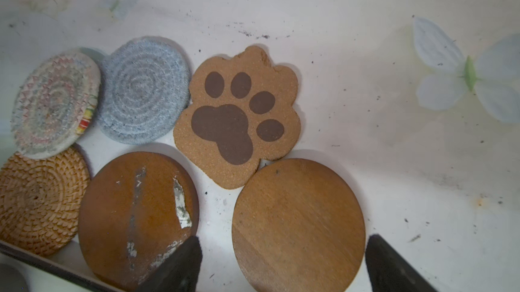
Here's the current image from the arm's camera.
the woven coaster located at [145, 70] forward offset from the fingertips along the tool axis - 6.0 in
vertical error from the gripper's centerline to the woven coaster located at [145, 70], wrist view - up by 1.8 in
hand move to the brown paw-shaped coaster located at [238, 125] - left by 1.6 in / up by 0.2 in / forward by 4.4 in
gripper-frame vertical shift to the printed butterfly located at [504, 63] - up by 2.2 in
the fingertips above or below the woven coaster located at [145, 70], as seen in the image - below
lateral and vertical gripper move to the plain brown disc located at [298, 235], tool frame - right by 0.6 in / down by 2.4 in
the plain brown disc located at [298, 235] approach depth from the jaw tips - 2.1 in
